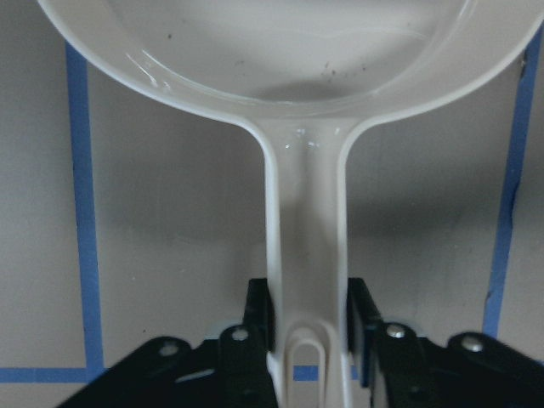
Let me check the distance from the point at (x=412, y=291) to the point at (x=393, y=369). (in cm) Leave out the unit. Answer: 15
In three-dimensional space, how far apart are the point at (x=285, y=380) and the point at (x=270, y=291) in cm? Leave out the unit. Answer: 3
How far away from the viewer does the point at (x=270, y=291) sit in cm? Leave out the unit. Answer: 15
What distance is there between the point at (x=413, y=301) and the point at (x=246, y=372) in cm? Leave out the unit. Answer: 17
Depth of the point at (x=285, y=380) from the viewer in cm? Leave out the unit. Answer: 15
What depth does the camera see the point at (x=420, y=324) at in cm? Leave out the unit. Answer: 24
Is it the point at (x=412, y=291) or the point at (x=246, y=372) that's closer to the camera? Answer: point at (x=246, y=372)
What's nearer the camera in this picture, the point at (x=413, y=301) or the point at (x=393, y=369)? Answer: point at (x=393, y=369)
